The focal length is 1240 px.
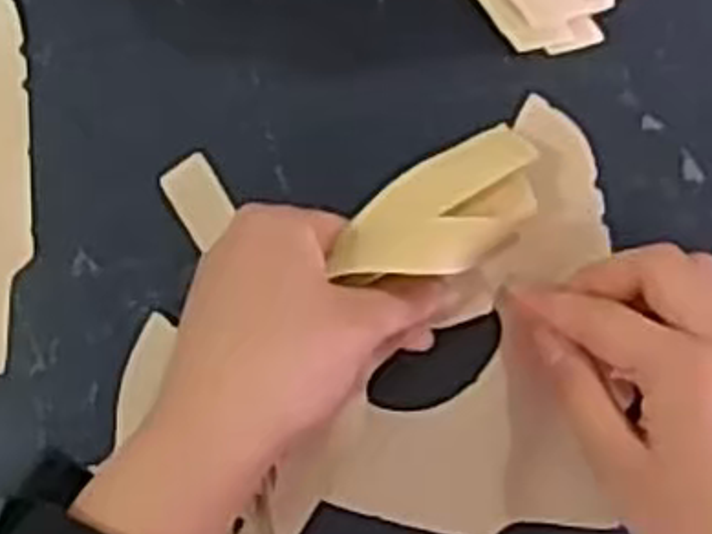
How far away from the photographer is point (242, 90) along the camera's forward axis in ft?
1.528

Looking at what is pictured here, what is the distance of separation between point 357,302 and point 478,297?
64 millimetres

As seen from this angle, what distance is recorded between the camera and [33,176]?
1.538ft

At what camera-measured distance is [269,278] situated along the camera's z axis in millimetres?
398

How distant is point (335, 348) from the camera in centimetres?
40.0

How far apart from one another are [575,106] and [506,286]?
7.1 cm

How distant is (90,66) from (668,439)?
0.246m

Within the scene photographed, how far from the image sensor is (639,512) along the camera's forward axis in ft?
1.344

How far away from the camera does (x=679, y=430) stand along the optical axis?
0.394m

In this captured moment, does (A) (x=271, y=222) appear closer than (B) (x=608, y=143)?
Yes

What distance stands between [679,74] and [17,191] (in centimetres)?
25.0

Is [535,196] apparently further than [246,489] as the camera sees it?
Yes

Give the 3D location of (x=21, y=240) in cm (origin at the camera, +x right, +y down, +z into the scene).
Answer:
(-12.8, -1.0, 46.8)

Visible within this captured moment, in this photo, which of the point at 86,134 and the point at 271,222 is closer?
the point at 271,222

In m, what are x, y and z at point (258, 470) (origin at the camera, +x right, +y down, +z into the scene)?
(-0.030, 0.063, 0.379)

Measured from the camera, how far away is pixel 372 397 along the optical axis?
45.3 cm

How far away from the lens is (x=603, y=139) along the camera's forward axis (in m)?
0.464

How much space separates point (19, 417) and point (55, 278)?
5.6 centimetres

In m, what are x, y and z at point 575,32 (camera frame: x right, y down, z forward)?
(0.079, -0.086, 0.463)

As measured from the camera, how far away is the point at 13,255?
467 mm

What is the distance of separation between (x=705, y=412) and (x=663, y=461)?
0.069 ft
